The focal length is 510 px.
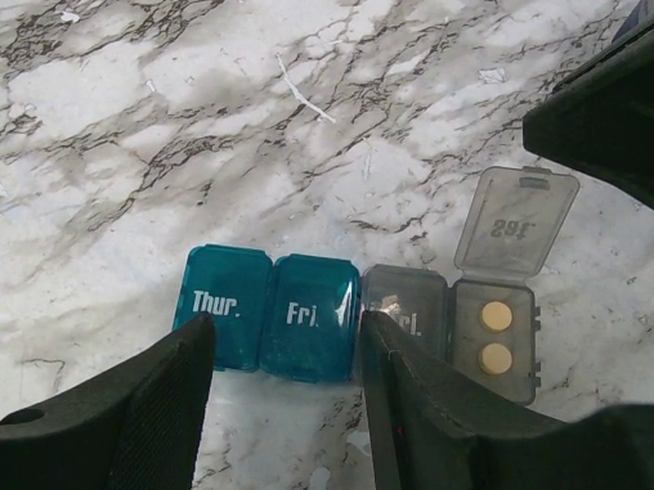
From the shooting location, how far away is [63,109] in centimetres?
21.1

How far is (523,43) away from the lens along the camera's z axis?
0.23 m

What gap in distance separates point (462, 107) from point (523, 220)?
8.2cm

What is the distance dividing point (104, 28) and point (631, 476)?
0.26 meters

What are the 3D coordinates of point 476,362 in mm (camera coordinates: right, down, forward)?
(47, 37, 159)

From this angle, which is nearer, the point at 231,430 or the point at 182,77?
the point at 231,430

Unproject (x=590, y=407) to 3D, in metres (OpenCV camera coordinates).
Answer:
(0.090, 0.056, 0.172)

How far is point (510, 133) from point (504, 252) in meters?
0.07

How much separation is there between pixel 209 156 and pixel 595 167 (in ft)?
0.46

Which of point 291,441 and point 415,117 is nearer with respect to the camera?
point 291,441

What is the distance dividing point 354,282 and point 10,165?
0.493 ft

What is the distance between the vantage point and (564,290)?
0.19m

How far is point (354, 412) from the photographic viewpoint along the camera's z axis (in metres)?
0.17

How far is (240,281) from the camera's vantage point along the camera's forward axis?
162 mm

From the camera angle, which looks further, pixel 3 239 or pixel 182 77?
pixel 182 77

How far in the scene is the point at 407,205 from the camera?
198 mm

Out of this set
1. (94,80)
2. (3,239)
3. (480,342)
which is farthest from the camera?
(94,80)

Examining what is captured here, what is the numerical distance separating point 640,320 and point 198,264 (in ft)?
0.52

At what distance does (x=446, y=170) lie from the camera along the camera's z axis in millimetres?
204

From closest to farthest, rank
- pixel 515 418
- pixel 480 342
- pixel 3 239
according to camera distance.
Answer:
1. pixel 515 418
2. pixel 480 342
3. pixel 3 239

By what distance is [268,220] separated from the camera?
0.20 m

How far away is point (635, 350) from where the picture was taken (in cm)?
18.0

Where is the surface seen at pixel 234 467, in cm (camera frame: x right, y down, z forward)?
(-3.1, 7.4, 16.3)
